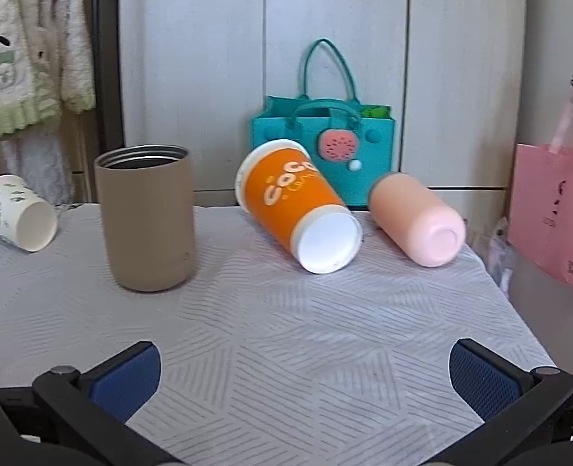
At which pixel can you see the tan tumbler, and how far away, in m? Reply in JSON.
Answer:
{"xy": [145, 218], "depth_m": 0.314}

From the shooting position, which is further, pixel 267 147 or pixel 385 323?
pixel 267 147

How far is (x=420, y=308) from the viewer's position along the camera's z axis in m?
0.33

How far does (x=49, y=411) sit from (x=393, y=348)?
0.812 ft

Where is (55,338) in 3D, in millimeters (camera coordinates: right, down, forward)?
(-163, 73, 282)

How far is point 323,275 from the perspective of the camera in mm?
377

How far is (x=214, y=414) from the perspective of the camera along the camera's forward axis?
0.23m

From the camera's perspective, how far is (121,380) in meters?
0.10

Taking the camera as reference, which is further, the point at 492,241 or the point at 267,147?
the point at 492,241

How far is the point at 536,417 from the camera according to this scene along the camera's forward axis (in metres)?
0.07

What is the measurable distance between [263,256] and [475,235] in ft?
3.34

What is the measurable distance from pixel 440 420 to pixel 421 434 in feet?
0.06

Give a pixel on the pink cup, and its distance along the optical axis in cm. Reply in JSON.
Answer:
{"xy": [415, 219], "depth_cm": 37.6}

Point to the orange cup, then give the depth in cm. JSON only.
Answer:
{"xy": [294, 206], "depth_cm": 37.5}

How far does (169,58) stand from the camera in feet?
3.24

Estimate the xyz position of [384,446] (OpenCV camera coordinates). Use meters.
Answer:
(0.050, 0.110, 0.210)

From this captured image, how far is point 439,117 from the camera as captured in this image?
1094mm

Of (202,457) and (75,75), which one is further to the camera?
(75,75)

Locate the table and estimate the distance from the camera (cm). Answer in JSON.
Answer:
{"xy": [237, 336], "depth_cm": 29.4}

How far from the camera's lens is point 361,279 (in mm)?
373

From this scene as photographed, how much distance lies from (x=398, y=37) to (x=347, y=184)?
16.09 inches
